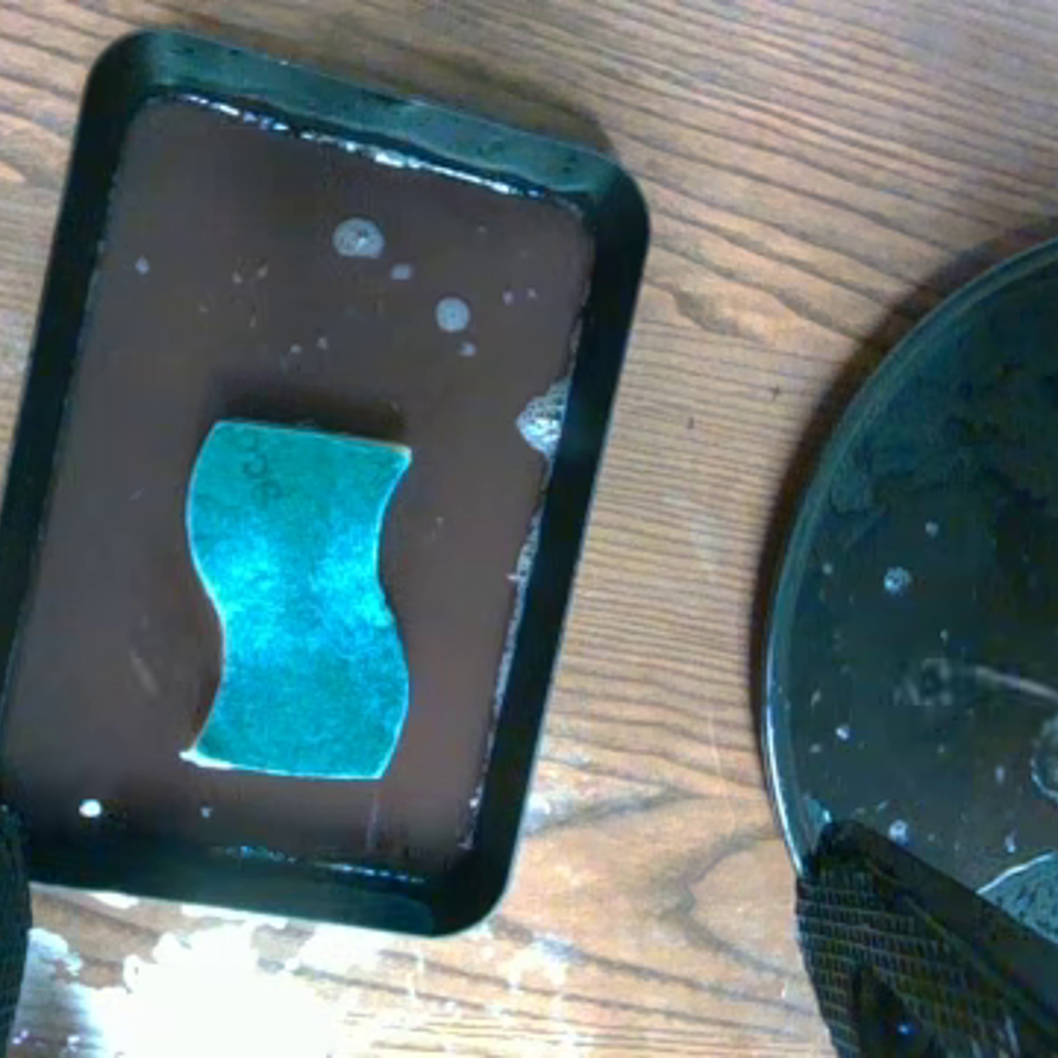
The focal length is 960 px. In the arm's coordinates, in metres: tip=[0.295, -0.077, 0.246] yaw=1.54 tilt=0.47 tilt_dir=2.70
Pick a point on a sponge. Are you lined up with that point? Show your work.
Sponge: at (301, 598)
Going straight down, the gripper lands at: (272, 604)
Error right in the image: about 0.010 m
Error up in the image: about 0.002 m
Image right, in the arm's axes = (cos(yaw), sin(yaw)) = (cos(1.54), sin(1.54)) = (0.031, 1.000)
Image up, in the arm's axes = (-sin(yaw), cos(yaw)) = (-1.000, 0.031)
Move = error right * image right + error up * image up = 0.010 * (0.031, 1.000) + 0.002 * (-1.000, 0.031) = (-0.002, 0.010) m
Target = tip + move = (0.295, -0.077) + (-0.002, 0.010) = (0.293, -0.067) m
Length of the move = sqrt((-0.002)^2 + 0.010^2) = 0.010 m
Lined up (within 0.02 m)? 0.010 < 0.02, so yes
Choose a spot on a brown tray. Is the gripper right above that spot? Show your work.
Brown tray: at (348, 295)
Going straight down, the gripper lands at: (272, 604)
Error right in the image: about 0.027 m
Error up in the image: about 0.111 m
Image right, in the arm's axes = (cos(yaw), sin(yaw)) = (cos(1.54), sin(1.54)) = (0.031, 1.000)
Image up, in the arm's axes = (-sin(yaw), cos(yaw)) = (-1.000, 0.031)
Move = error right * image right + error up * image up = 0.027 * (0.031, 1.000) + 0.111 * (-1.000, 0.031) = (-0.110, 0.030) m
Target = tip + move = (0.295, -0.077) + (-0.110, 0.030) = (0.185, -0.047) m
Length of the move = sqrt((-0.110)^2 + 0.030^2) = 0.114 m
Lined up (within 0.02 m)? 0.114 >= 0.02, so no
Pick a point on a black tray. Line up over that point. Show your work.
Black tray: at (938, 530)
Going straight down, the gripper lands at: (272, 604)
Error right in the image: about 0.268 m
Error up in the image: about 0.027 m
Image right, in the arm's axes = (cos(yaw), sin(yaw)) = (cos(1.54), sin(1.54)) = (0.031, 1.000)
Image up, in the arm's axes = (-sin(yaw), cos(yaw)) = (-1.000, 0.031)
Move = error right * image right + error up * image up = 0.268 * (0.031, 1.000) + 0.027 * (-1.000, 0.031) = (-0.019, 0.269) m
Target = tip + move = (0.295, -0.077) + (-0.019, 0.269) = (0.276, 0.192) m
Length of the move = sqrt((-0.019)^2 + 0.269^2) = 0.270 m
Lined up to begin with (within 0.02 m)? 0.270 >= 0.02, so no
